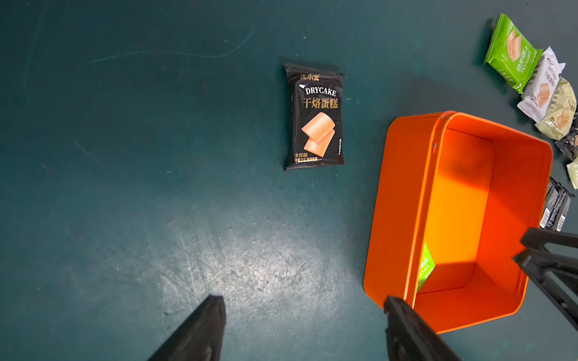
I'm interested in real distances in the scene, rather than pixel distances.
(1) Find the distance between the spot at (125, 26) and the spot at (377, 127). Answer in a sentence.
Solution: Measured point to point, the spot at (125, 26) and the spot at (377, 127) are 201 mm apart.
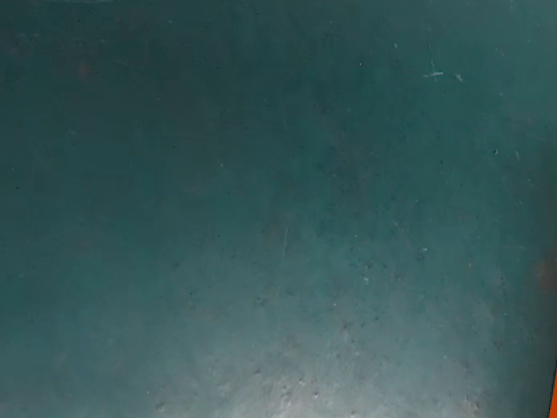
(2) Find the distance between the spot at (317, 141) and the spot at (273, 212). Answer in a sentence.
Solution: Measured point to point, the spot at (317, 141) and the spot at (273, 212) are 28 mm apart.
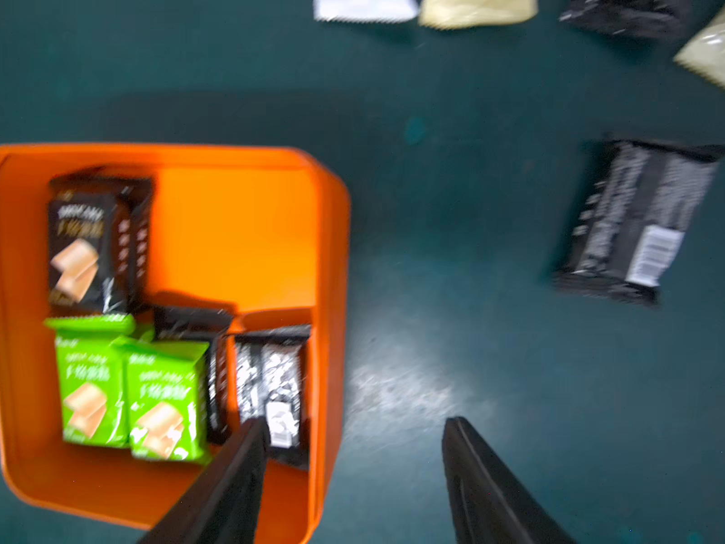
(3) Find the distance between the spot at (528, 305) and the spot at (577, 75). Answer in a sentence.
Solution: Measured point to point, the spot at (528, 305) and the spot at (577, 75) are 119 mm apart.
